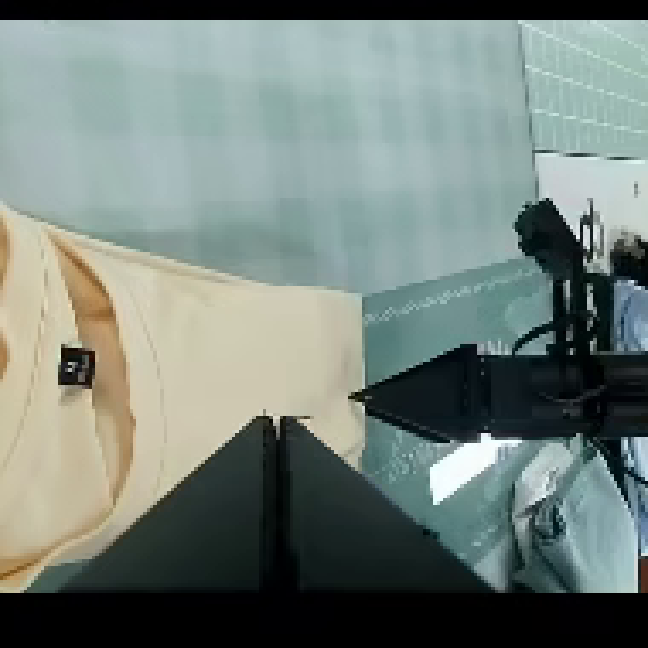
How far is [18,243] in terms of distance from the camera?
35.9 cm

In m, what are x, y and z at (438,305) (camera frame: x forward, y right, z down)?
(0.711, 0.098, -0.016)

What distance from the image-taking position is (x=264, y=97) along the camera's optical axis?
530mm

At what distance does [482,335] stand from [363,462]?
23.6 centimetres

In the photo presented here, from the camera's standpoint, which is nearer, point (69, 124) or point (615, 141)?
point (69, 124)

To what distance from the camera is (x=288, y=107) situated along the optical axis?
552 mm

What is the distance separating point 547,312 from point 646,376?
415 millimetres

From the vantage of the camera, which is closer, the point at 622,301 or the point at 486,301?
the point at 486,301

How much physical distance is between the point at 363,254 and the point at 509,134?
33.2cm

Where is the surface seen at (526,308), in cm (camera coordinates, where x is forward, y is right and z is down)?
(87.2, 21.3, -1.6)

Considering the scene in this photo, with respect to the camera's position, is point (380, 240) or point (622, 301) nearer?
point (380, 240)

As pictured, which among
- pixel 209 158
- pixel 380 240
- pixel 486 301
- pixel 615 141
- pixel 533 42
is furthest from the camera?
pixel 615 141

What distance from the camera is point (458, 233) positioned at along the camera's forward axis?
751 millimetres

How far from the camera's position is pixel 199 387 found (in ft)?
1.510

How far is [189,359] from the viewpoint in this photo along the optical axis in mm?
457

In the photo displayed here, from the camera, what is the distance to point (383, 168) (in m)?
0.651

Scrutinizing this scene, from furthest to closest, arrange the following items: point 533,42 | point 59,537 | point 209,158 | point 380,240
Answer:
1. point 533,42
2. point 380,240
3. point 209,158
4. point 59,537

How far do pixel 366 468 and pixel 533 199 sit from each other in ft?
1.441

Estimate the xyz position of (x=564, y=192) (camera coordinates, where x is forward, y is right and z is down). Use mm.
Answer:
(993, 287, -157)

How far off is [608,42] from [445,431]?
88.8 centimetres

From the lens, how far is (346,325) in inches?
23.24

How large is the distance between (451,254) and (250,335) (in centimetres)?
29.0

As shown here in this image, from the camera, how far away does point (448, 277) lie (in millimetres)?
730
